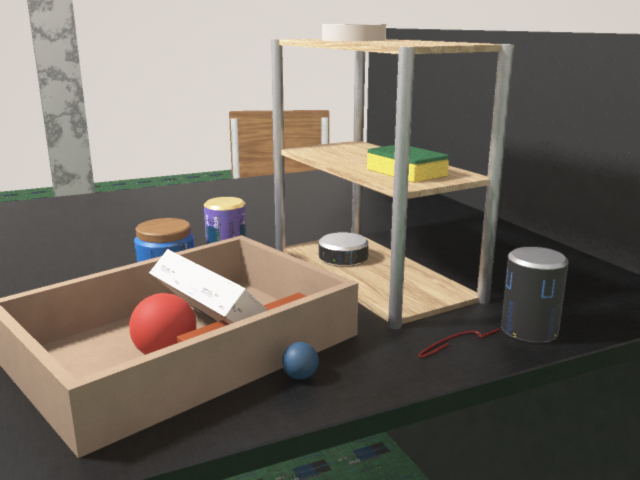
From where this photo was taken, how far away is the can at (343, 249)?
A. 105.2cm B. 70.9cm
A. 105.2cm
Guess how far the spot at (348, 276) is from the lens.
A. 211.8cm B. 49.7cm C. 102.6cm D. 437.1cm
C. 102.6cm
what depth is the box at (206, 289) at
A. 280.3cm B. 531.5cm C. 147.9cm D. 78.0cm
D. 78.0cm
please estimate depth for the spot at (99, 351)
A. 113.5cm B. 80.5cm C. 160.0cm
B. 80.5cm
distance from the can at (343, 249) to the box at (206, 289)?
A. 32.8cm B. 16.1cm C. 66.9cm
A. 32.8cm
